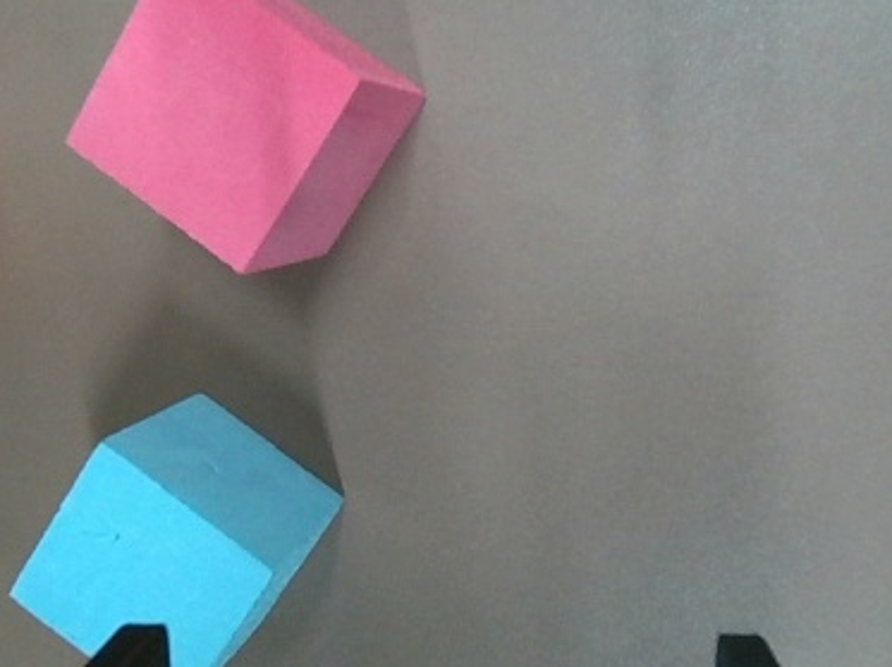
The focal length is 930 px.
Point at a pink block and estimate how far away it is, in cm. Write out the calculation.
Position in the image: (237, 115)
Edge pixels: (119, 41), (362, 197)
Span in the image = sqrt((362 - 119)^2 + (197 - 41)^2) = 289 px
Physical span ≈ 7.9 cm
Distance from the camera = focal length * physical span / span in the image = 930 * 7.9 / 289 = 25.4 cm
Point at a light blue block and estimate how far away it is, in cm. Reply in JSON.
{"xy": [190, 522], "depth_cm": 25.4}
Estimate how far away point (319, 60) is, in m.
0.23
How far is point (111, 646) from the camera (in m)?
0.14
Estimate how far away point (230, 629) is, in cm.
25.7
